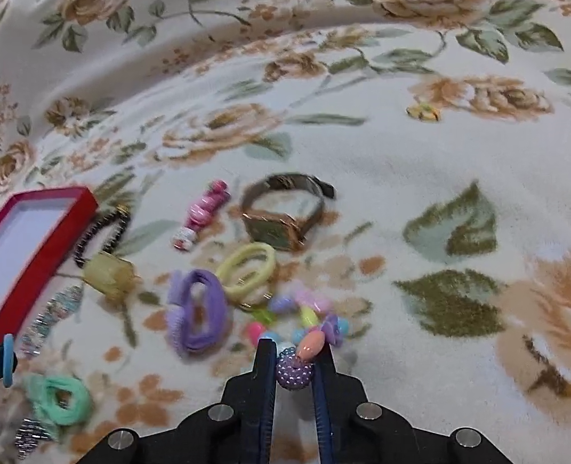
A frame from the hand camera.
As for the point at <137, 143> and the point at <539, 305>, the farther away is the point at <137, 143>.
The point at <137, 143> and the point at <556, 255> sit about 17 inches from each other.
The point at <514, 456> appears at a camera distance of 3 inches.
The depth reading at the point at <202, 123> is 14 inches.
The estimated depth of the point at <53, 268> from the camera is 10 inches.
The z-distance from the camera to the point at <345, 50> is 16 inches.
